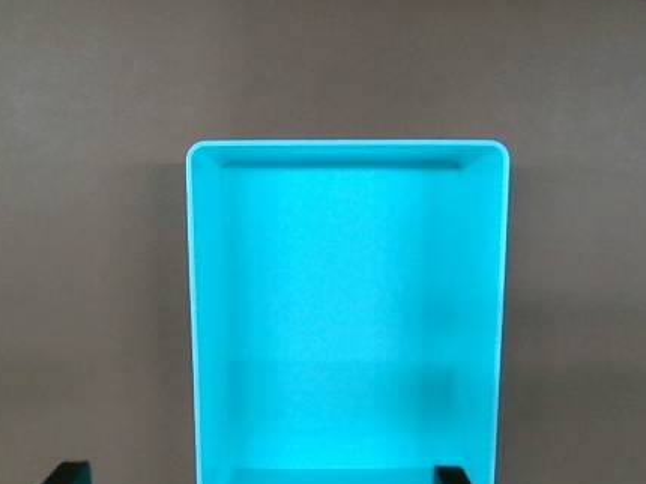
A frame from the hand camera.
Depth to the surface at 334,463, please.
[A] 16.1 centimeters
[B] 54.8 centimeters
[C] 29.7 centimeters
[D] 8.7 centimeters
B
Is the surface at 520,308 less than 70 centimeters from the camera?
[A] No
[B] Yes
B
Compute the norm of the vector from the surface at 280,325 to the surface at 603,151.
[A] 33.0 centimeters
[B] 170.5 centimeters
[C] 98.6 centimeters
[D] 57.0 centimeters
A
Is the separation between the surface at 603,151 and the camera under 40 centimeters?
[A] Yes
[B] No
B
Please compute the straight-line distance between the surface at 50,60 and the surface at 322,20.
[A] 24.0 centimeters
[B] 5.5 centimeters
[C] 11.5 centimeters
A
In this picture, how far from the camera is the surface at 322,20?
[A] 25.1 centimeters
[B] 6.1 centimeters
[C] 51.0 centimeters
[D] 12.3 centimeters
C
